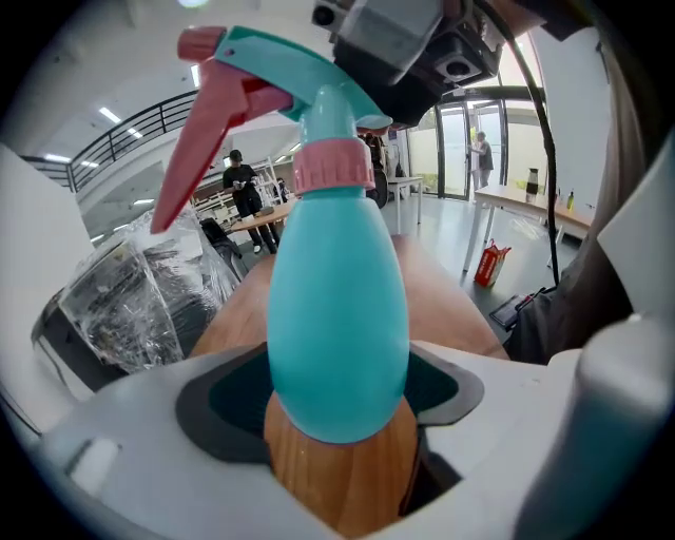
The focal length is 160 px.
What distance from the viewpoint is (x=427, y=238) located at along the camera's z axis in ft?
6.37

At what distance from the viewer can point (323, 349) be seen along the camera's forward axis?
66 mm

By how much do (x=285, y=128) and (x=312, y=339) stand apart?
4316 millimetres

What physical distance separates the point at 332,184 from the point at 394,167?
4.96 metres

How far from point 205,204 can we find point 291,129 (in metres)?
2.61

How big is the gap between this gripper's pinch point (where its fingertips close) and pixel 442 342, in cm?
19.7

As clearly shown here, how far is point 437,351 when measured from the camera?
77 millimetres

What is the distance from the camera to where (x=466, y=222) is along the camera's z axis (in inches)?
86.17

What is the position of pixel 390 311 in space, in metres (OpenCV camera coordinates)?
(0.026, 0.022, 0.072)

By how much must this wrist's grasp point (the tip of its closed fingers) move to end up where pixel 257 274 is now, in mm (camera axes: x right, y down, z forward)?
(-270, -23, 385)

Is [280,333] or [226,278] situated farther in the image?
[226,278]

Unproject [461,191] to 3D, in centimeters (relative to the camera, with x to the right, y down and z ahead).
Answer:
(307.3, -183.6, 314.0)

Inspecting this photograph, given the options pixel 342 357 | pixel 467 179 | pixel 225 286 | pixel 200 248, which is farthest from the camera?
pixel 467 179

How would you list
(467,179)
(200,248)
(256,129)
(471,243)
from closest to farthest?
(200,248) < (471,243) < (256,129) < (467,179)

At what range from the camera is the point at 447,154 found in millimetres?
2978

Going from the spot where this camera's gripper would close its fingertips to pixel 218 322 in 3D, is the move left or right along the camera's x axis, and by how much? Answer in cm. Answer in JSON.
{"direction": "left", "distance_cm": 29.7}

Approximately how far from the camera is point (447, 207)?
9.641 ft

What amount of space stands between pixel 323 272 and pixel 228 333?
0.35 metres

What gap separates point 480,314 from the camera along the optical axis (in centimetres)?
22.6

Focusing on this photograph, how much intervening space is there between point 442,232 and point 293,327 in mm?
2533

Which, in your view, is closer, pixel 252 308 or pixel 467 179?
pixel 252 308

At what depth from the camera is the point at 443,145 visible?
2927 mm

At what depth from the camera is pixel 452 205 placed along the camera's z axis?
3.00 metres

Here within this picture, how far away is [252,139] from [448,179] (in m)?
4.84

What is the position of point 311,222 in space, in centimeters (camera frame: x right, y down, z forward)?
(-1.1, -1.9, 6.9)

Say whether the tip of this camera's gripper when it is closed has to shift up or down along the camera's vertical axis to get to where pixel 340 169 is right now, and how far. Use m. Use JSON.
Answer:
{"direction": "up", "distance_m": 0.097}

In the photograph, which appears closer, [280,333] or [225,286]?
[280,333]
